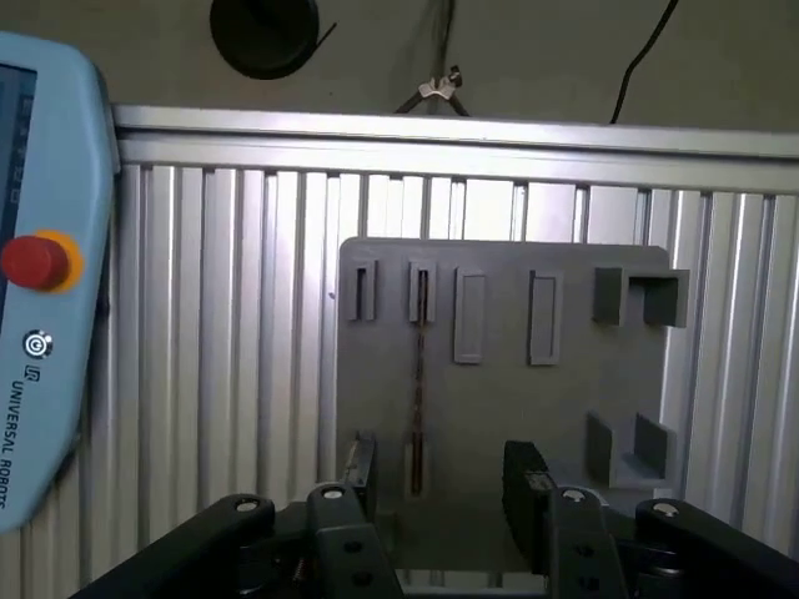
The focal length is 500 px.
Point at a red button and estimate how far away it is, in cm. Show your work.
Pixel: (34, 262)
Endpoints: (34, 236), (34, 288)
Size in the image = 288 - 236 = 52 px
Physical size ≈ 2.9 cm
Depth = focal length × physical size / size in the image = 500 × 2.9 / 52 = 27.9 cm
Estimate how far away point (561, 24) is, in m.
1.077
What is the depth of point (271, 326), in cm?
32.0
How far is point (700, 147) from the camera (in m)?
0.309
